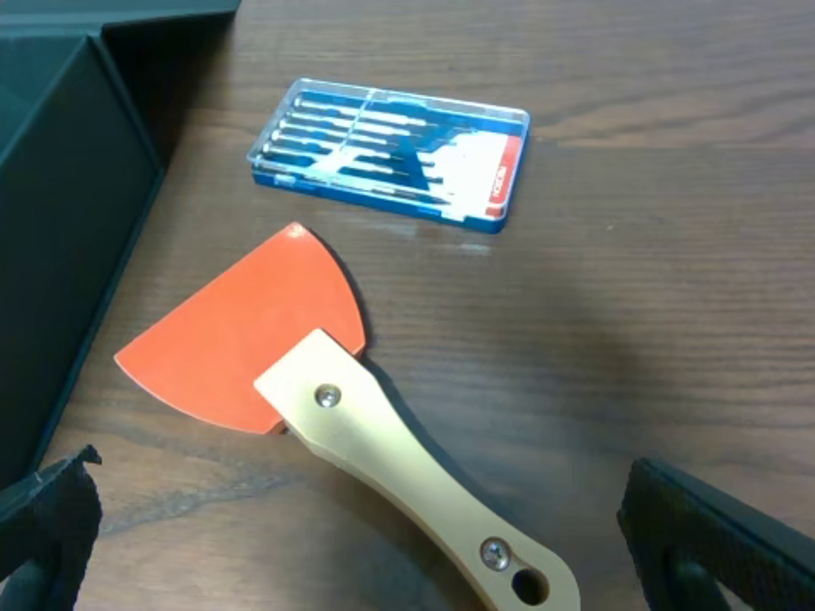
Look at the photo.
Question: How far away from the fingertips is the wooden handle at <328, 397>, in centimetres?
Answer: Around 11.1 cm to the wooden handle at <328, 397>.

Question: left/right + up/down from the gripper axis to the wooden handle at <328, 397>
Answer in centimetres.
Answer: It's 1.0 cm left and 4.6 cm down in the gripper's frame.

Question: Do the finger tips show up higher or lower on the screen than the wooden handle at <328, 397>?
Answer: In the image, the finger tips appear lower than the wooden handle at <328, 397>.

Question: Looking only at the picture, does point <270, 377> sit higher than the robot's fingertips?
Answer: Yes.

